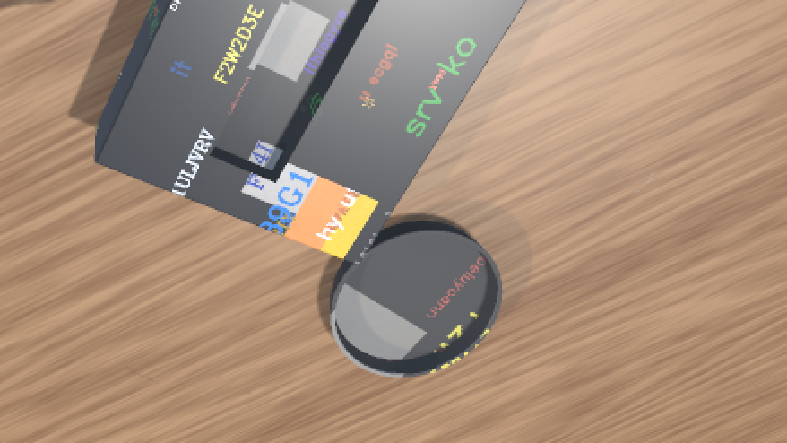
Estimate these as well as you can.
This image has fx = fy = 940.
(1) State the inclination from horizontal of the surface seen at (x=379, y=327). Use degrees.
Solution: About 0 degrees
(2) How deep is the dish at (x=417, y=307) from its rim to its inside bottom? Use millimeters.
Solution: About 6 mm
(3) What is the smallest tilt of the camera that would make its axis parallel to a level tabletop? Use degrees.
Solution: About 57 degrees
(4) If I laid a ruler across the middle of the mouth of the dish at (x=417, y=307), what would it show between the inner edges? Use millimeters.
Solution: About 48 mm
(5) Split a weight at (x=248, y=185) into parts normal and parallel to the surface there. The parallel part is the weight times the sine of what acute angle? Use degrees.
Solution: About 0 degrees
